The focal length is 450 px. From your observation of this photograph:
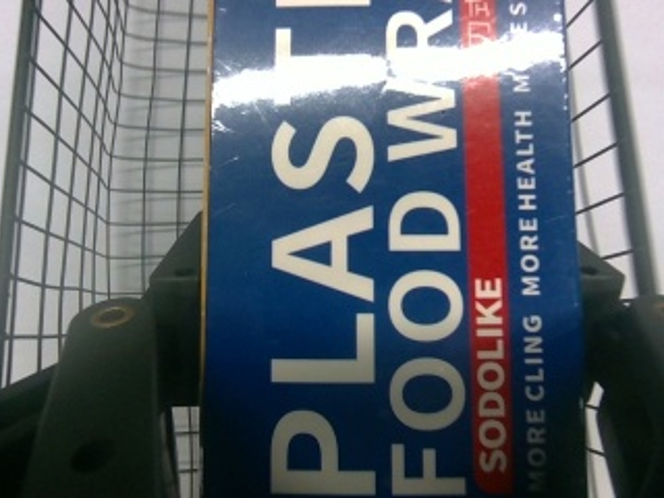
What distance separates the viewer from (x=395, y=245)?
72mm

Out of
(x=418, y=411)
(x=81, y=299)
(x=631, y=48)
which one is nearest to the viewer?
(x=418, y=411)

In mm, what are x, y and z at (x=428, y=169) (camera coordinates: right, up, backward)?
(16, 13, -73)

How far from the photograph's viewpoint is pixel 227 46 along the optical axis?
76 millimetres

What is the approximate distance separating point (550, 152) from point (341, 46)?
1.52 inches

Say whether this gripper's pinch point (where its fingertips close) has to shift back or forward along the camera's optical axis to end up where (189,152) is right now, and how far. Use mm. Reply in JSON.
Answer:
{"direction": "forward", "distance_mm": 73}

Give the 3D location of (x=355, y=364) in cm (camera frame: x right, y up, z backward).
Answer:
(0.4, -1.8, -7.0)

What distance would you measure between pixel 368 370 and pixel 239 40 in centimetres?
5.8

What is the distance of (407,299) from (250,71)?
0.150ft

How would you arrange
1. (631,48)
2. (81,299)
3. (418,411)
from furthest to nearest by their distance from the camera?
(631,48)
(81,299)
(418,411)

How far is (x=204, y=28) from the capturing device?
0.624ft

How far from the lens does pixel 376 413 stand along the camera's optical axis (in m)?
0.069

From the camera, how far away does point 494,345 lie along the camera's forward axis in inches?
2.74

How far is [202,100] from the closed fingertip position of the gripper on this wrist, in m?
0.112

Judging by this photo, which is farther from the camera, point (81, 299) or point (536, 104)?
point (81, 299)

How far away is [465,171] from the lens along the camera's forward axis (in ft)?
0.238

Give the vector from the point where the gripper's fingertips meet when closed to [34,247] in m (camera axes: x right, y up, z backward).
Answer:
(-0.119, -0.004, -0.064)

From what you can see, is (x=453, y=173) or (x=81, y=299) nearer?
(x=453, y=173)

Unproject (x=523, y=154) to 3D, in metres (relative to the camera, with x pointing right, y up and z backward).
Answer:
(0.031, 0.015, -0.072)

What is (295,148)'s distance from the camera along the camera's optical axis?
74mm

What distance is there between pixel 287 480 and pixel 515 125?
2.62 inches

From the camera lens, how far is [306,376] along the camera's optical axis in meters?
0.070

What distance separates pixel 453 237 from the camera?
2.82 inches

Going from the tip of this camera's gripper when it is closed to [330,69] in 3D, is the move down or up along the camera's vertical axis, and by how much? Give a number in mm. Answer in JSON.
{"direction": "up", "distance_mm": 25}
